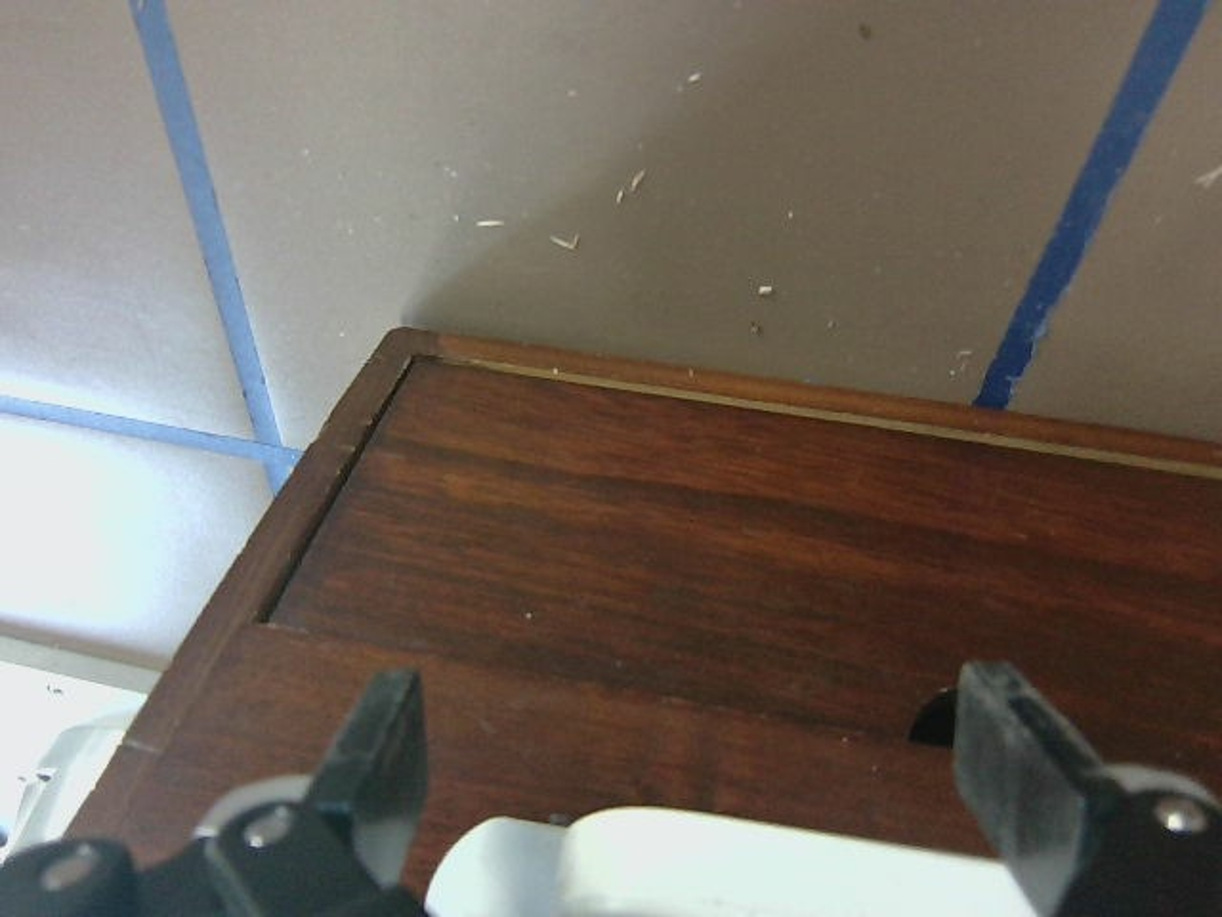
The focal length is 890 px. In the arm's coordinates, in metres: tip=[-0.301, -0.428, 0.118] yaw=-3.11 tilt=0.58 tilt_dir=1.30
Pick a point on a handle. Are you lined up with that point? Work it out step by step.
Handle: pixel (724, 858)
Going straight down, the gripper lands at: (757, 291)
Error right in the image ≈ 0.010 m (measured in the arm's xy plane; from this camera angle, the point appears left of the landing spot)
Error up in the image ≈ -0.007 m
Image right, in the arm's axes = (cos(yaw), sin(yaw)) = (cos(-3.11), sin(-3.11)) = (-1.000, -0.032)
Image up, in the arm's axes = (-sin(yaw), cos(yaw)) = (0.032, -1.000)
Move = error right · image right + error up · image up = 0.010 · (-1.000, -0.032) + (-0.007) · (0.032, -1.000) = (-0.010, 0.007) m
Goal = tip + move = (-0.301, -0.428) + (-0.010, 0.007) = (-0.311, -0.421) m
Length of the move = √((-0.010)² + 0.007²) = 0.012 m
Lined up (within 0.02 m)? 0.012 < 0.02, so yes
